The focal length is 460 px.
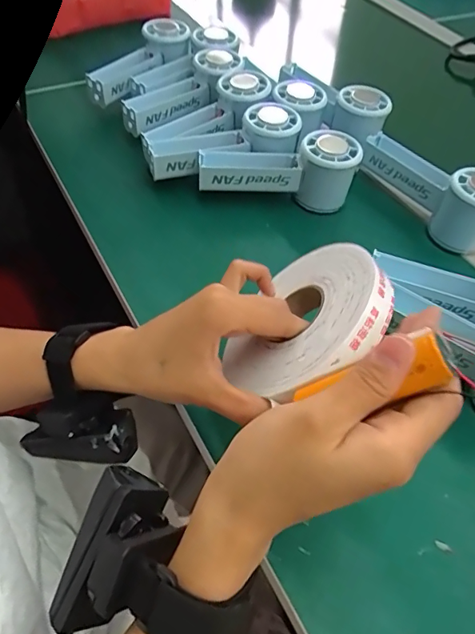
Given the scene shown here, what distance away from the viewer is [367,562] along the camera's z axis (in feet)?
0.874

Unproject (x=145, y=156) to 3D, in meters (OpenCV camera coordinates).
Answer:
(-0.097, -0.169, 0.481)

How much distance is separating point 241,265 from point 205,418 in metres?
0.105

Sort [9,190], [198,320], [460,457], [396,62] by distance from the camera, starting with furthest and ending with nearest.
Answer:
[396,62] > [9,190] > [460,457] > [198,320]

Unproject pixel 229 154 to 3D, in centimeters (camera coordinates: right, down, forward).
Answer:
(-0.8, -15.4, 43.2)

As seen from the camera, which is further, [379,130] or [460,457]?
[379,130]

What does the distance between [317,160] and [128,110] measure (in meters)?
0.208

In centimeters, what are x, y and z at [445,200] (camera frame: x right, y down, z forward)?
(19.2, -10.7, 42.1)

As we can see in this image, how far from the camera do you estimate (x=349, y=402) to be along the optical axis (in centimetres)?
18.2

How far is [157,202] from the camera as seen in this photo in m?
0.459

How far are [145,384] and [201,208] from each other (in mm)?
239

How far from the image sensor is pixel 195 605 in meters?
0.185

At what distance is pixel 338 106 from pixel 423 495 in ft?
1.256

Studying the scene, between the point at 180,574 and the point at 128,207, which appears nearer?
the point at 180,574

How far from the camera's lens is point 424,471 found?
301 millimetres

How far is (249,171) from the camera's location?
1.410 ft

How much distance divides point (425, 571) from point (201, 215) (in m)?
0.339

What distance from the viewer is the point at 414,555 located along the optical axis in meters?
0.272

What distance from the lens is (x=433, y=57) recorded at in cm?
75.0

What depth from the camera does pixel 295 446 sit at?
180mm

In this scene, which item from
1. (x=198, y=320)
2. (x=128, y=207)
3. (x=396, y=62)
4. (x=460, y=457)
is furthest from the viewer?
(x=396, y=62)

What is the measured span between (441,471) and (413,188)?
0.272 metres

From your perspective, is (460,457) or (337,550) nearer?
(337,550)
